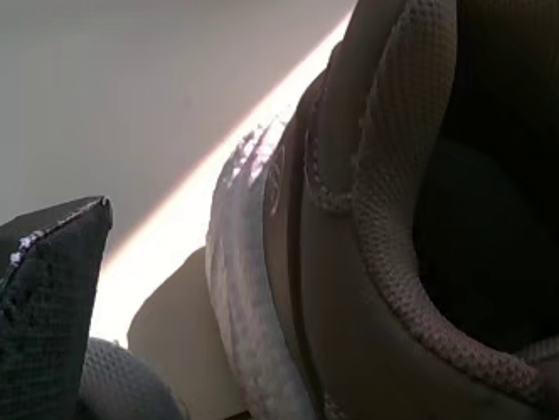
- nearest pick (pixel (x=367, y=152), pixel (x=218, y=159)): Pixel (x=367, y=152)
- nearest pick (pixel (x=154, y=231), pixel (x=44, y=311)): Pixel (x=44, y=311)
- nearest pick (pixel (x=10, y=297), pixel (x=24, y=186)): Pixel (x=10, y=297)
